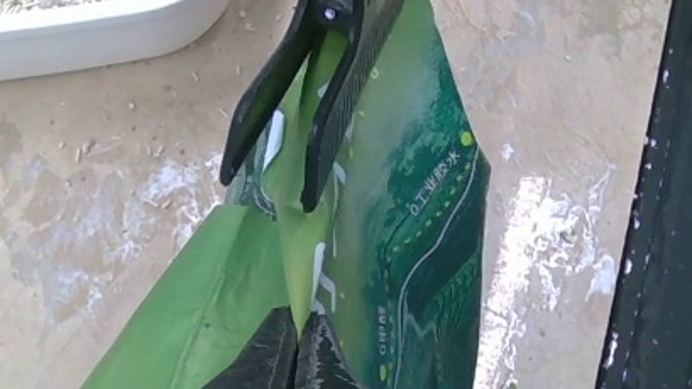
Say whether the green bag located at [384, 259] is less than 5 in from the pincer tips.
Yes.
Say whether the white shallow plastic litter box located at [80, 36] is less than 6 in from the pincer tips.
No.
